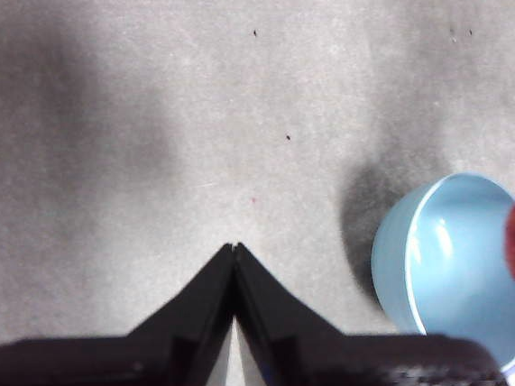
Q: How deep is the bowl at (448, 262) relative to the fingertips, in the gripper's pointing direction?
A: 0.166 m or so.
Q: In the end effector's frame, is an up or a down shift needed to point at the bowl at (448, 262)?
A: You'd move down.
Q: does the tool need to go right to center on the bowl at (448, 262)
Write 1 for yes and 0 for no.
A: 1
